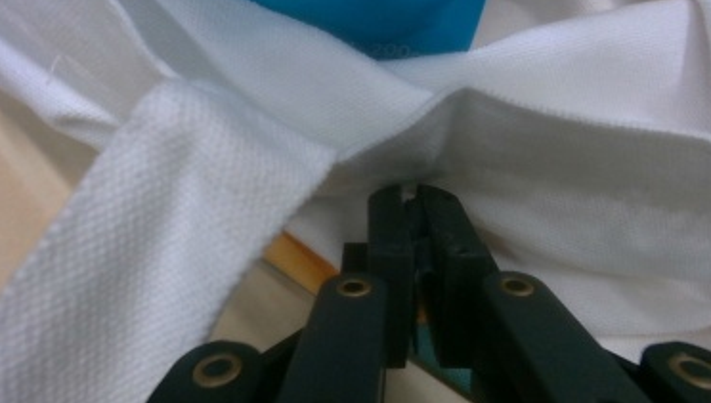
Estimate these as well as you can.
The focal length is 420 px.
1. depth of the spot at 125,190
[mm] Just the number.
78
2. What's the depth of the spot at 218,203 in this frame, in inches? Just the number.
3.3
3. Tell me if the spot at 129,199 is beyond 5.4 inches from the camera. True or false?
False.
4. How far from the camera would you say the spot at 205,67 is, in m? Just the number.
0.112
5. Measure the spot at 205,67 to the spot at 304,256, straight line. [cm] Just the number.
5.8
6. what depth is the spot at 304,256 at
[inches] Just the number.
3.9
